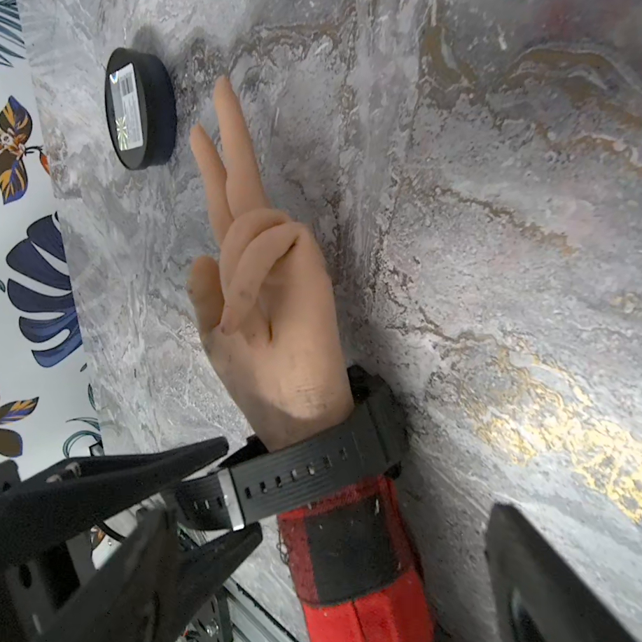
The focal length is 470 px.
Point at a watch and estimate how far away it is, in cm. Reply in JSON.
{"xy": [260, 482], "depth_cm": 19.2}
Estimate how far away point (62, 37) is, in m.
0.490
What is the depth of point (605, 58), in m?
0.139
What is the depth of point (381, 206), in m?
0.212
